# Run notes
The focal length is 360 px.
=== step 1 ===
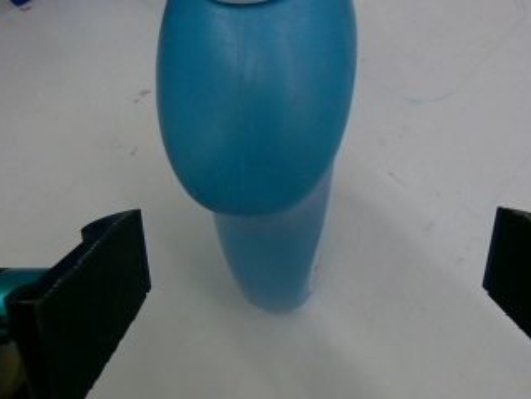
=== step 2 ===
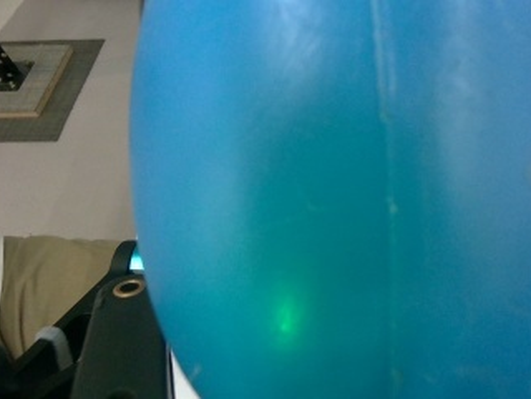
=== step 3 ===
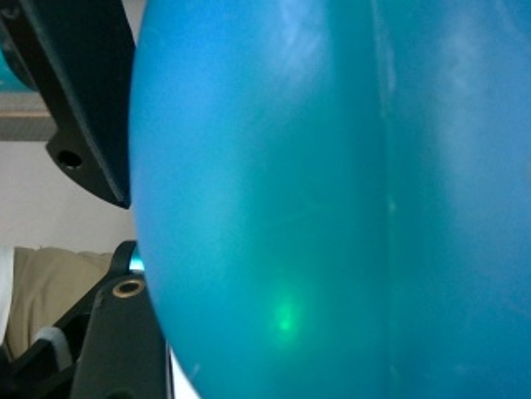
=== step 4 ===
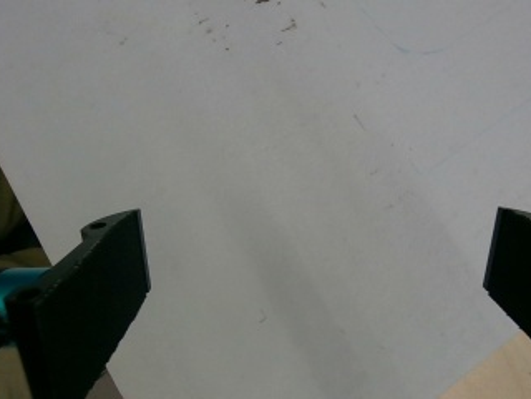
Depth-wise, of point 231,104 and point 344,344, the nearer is point 344,344.
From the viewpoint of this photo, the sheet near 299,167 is 26.0 centimeters away.
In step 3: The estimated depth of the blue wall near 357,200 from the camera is 4.9 centimeters.
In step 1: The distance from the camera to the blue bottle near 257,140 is 8.2 centimeters.
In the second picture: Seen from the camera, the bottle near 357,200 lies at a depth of 4.9 centimeters.
